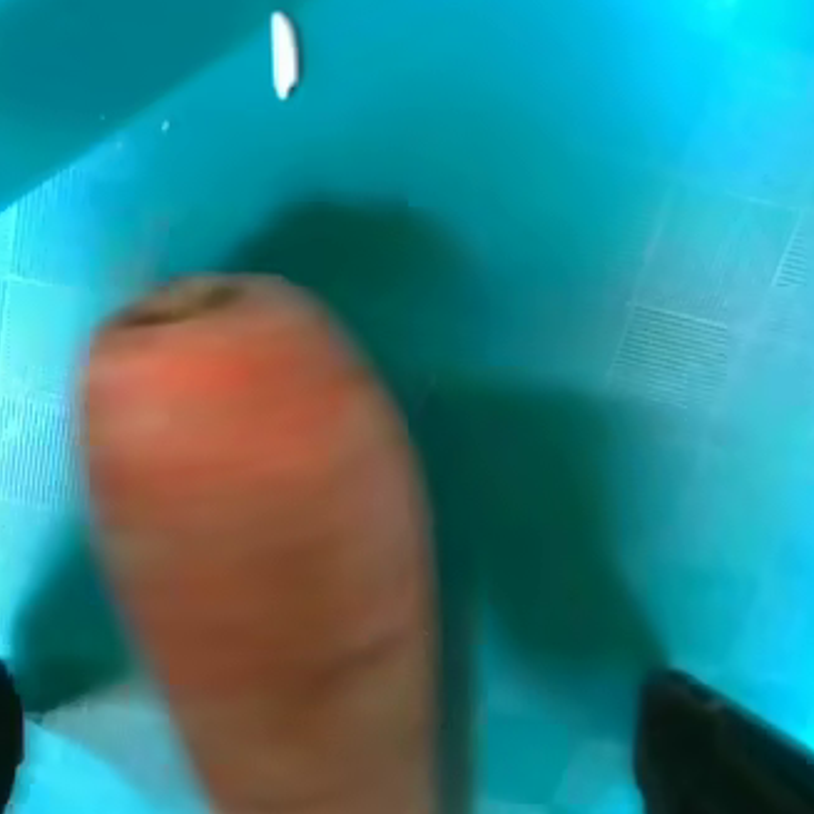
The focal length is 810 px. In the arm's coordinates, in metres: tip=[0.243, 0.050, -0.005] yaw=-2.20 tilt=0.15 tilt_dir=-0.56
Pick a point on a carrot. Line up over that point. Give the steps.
Carrot: pixel (267, 566)
Spot straight below the gripper: (322, 685)
Gap right in the picture ≈ -0.005 m
Gap up in the picture ≈ 0.026 m
Picture right, in the arm's axes = (cos(yaw), sin(yaw)) = (cos(-2.20), sin(-2.20)) = (-0.589, -0.808)
Picture up, in the arm's axes = (-sin(yaw), cos(yaw)) = (0.808, -0.589)
Move = gap right * picture right + gap up * picture up = -0.005 * (-0.589, -0.808) + 0.026 * (0.808, -0.589) = (0.024, -0.011) m
New position = tip + move = (0.243, 0.050) + (0.024, -0.011) = (0.267, 0.039) m
Length of the move = sqrt(0.024^2 + (-0.011)^2) = 0.026 m
Lined up before moving (within 0.02 m)? 0.026 >= 0.02, so no
